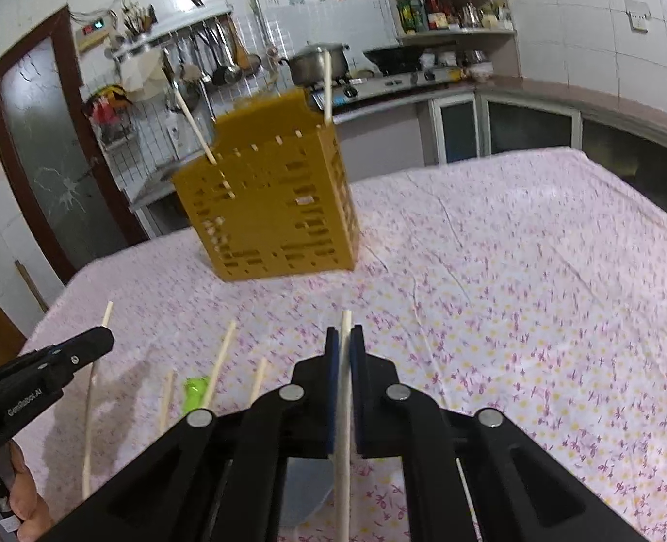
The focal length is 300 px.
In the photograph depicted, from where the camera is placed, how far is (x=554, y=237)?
23.2 centimetres

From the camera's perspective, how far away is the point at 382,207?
1.157 feet

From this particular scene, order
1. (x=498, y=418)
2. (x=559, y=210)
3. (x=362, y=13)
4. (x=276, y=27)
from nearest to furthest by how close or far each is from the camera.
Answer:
(x=498, y=418), (x=559, y=210), (x=276, y=27), (x=362, y=13)

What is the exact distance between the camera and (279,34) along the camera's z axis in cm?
114.4

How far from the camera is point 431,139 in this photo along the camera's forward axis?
119.3cm

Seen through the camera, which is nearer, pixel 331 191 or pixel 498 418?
pixel 498 418

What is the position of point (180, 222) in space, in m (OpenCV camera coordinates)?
(-0.586, -0.179, 1.030)

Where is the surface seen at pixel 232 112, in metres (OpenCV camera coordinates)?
(-0.110, -0.168, 0.276)

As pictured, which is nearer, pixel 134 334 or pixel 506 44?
pixel 134 334

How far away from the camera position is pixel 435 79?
1.091m

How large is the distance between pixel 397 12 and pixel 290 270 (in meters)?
1.912

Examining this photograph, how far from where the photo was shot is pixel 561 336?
0.159 metres

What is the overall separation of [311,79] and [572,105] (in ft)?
3.493

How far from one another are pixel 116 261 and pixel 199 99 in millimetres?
1057

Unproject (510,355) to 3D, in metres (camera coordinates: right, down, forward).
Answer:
(0.115, 0.057, 0.166)

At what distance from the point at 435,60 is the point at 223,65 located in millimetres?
1248

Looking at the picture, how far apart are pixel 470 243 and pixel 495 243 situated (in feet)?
0.081

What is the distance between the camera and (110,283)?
0.406m

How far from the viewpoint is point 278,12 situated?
107.8cm

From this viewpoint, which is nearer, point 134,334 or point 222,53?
point 134,334

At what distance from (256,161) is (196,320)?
16.6 cm

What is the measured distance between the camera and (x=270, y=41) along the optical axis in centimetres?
111.6

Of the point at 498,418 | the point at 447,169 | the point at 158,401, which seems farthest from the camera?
the point at 447,169
